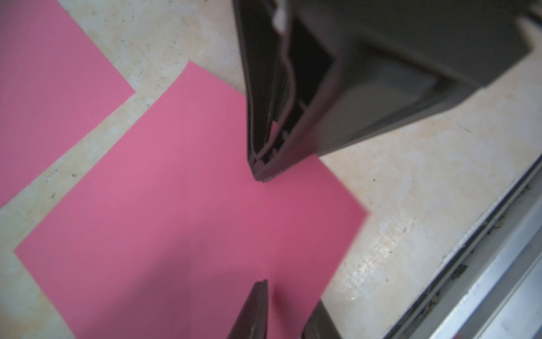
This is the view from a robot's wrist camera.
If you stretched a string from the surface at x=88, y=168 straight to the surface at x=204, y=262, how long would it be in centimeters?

~11.0 cm

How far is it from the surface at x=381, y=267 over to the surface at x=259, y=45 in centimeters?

Somewhere around 13.3 cm.

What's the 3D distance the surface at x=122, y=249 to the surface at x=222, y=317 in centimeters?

Looks like 8.0 cm.

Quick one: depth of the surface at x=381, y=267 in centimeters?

Estimated at 12.1 cm.

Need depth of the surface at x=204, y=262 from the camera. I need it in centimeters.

The camera is 12.5 cm from the surface at x=204, y=262.

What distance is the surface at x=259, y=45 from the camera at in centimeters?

Depth: 6.5 cm.

